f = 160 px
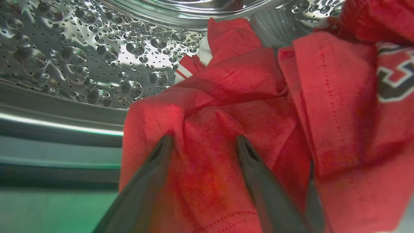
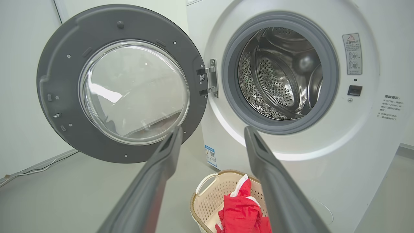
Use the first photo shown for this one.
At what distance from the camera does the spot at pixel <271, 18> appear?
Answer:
0.215 meters
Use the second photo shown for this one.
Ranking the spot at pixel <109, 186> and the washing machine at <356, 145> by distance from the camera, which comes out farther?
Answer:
The spot at pixel <109, 186>
